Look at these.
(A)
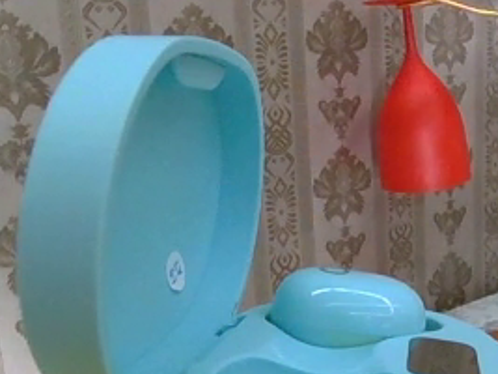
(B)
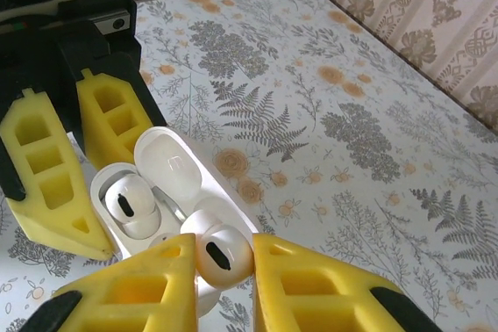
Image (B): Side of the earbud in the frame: left.
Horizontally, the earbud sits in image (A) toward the right.
